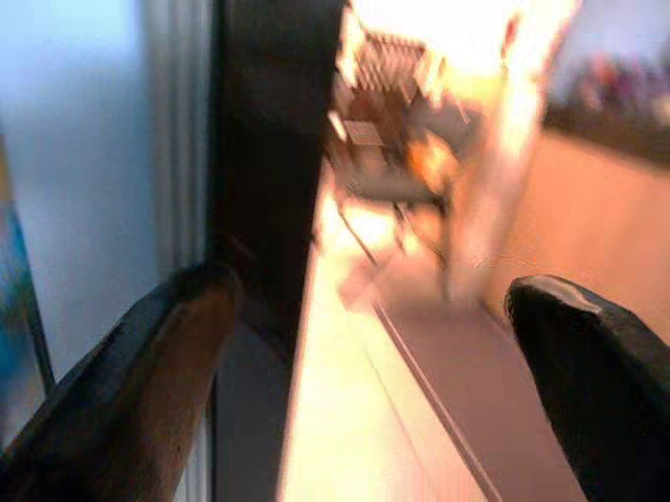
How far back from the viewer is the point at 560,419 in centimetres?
7.8

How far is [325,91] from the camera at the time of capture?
8.0 cm

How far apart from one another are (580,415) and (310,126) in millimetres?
72

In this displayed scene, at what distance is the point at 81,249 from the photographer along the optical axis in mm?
98

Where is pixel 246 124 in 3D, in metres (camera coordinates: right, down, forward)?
(-0.016, -0.024, 0.082)

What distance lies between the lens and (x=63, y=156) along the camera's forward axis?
0.288ft

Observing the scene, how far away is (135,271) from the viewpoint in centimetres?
9.9

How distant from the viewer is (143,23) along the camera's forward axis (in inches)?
2.96

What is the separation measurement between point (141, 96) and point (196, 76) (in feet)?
0.039

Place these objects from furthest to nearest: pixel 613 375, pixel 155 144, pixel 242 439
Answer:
pixel 242 439 → pixel 155 144 → pixel 613 375

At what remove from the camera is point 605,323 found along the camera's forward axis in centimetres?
7.0

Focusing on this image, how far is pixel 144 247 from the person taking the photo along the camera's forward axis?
0.318 ft

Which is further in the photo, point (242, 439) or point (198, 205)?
point (242, 439)

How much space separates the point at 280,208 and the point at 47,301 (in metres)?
0.065

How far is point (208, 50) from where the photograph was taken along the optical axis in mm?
77

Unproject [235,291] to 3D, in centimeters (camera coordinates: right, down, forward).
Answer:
(-2.1, 1.0, 9.3)

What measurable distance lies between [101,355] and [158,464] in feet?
0.064

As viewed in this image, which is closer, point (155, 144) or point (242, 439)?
point (155, 144)

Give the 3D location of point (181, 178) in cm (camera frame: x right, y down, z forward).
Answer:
(-3.1, -1.5, 8.8)

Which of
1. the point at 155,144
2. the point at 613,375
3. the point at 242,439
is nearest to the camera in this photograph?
the point at 613,375
